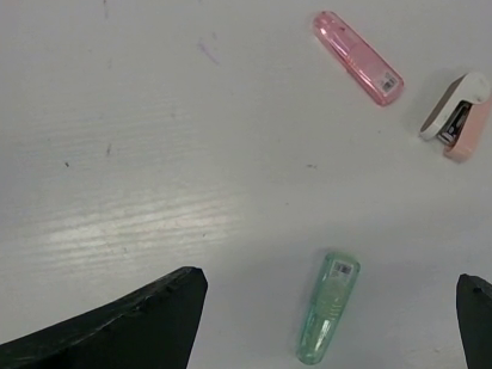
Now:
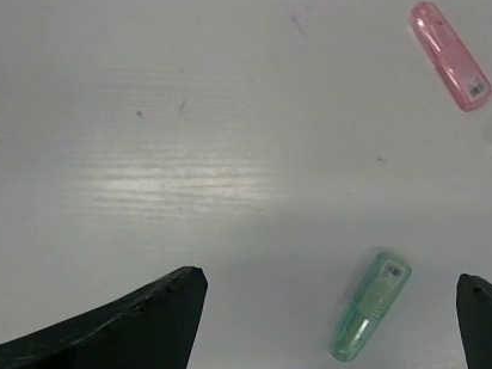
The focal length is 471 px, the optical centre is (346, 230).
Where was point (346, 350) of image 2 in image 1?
[313, 353]
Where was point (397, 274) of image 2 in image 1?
[346, 271]
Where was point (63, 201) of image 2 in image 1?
[6, 262]
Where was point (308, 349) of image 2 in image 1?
[276, 359]
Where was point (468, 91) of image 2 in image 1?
[381, 87]
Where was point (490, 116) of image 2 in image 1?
[407, 107]
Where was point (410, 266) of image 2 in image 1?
[358, 262]
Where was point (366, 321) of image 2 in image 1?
[326, 322]
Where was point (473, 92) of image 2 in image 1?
[386, 87]
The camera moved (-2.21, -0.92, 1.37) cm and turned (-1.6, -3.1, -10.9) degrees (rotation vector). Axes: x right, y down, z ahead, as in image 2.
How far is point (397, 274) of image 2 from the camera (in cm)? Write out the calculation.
Same point in image 1: (346, 271)
Lens distortion: small
Without the rotation = (346, 271) rotated by (1.6, 3.1, 10.9) degrees = (365, 260)
Disparity in x = 365 - 397 = -32 px
Pixels from centre = 365 - 346 = 19 px
Depth = (focal length · move right - pixels from centre · move ahead) / disparity = (471 · (-2.21) - 19 · 1.37) / (-32) = (-1040.91 - 26.03) / (-32) = -1066.94 / (-32) = 33.3 cm
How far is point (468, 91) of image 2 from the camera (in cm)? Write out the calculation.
Same point in image 1: (381, 87)
Lens distortion: small
Without the rotation = (381, 87) rotated by (1.6, 3.1, 10.9) degrees = (435, 83)
Disparity in x = 435 - 468 = -33 px
Pixels from centre = 435 - 346 = 89 px
Depth = (focal length · move right - pixels from centre · move ahead) / disparity = (471 · (-2.21) - 89 · 1.37) / (-33) = (-1040.91 - 121.93) / (-33) = -1162.84 / (-33) = 35.2 cm
